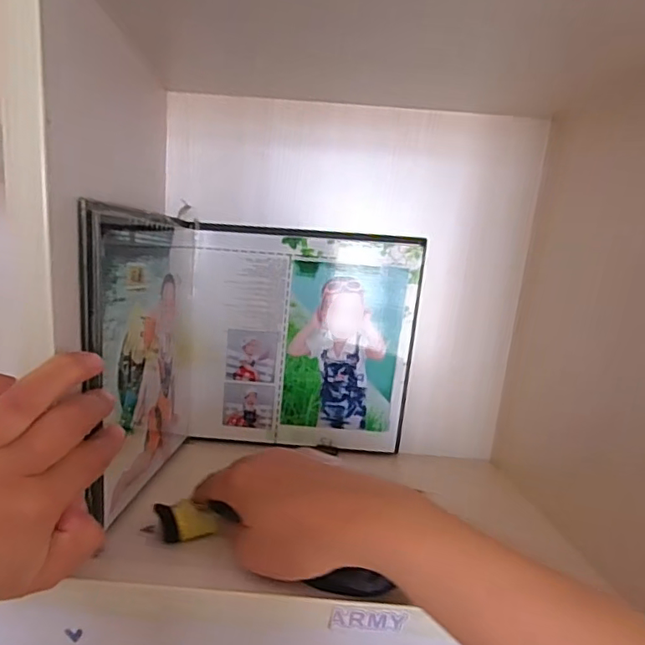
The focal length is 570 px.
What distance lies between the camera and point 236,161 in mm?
506

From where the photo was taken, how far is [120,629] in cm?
28.2

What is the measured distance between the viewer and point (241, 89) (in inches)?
19.09

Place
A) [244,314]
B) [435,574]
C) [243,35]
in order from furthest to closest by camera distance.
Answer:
[244,314] > [243,35] > [435,574]

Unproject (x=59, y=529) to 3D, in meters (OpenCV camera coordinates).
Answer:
(-0.131, 0.102, 0.256)

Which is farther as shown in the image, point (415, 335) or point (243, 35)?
point (415, 335)

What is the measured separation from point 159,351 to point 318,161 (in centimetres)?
22.2

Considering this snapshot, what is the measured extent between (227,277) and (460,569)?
329 millimetres

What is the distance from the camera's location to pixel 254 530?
284 millimetres

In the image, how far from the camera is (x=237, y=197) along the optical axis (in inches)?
20.25

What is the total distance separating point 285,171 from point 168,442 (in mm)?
254

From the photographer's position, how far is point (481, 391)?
54.1 centimetres

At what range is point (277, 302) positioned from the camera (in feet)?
1.66

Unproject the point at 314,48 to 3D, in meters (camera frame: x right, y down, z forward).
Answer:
(-0.011, -0.205, 0.480)

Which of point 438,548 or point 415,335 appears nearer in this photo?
point 438,548

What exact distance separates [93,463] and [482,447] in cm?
38.7

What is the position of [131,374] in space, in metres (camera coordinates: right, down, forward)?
(-0.125, 0.035, 0.356)

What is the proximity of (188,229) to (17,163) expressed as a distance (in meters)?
0.23

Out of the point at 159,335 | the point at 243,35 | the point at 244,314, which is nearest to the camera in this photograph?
the point at 159,335

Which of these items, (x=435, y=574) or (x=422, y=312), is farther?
(x=422, y=312)

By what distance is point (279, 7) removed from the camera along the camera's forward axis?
1.473 ft

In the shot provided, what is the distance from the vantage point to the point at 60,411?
0.26 metres

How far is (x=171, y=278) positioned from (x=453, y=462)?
1.037 feet
